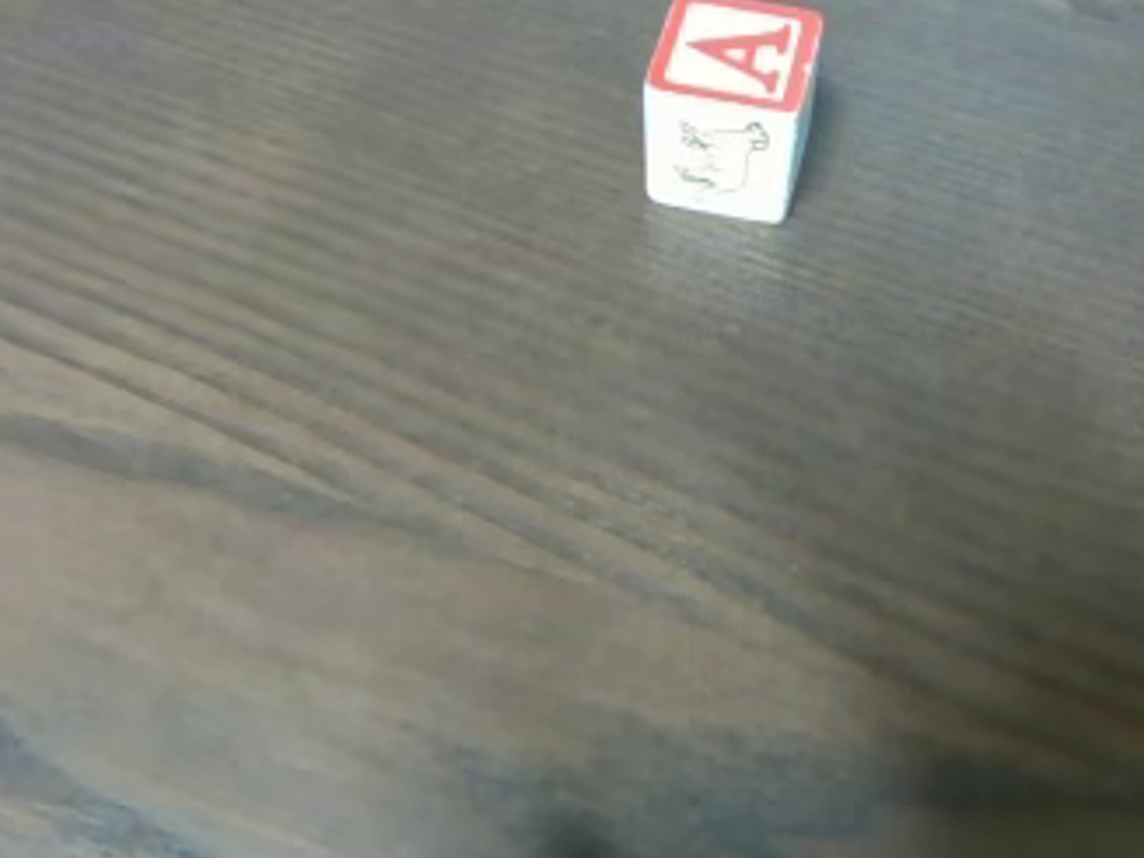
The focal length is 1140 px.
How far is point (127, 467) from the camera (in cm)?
21.1
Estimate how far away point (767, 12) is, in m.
0.225
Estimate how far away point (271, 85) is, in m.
0.256
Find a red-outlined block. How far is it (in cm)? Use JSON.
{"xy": [736, 50], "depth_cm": 22.0}
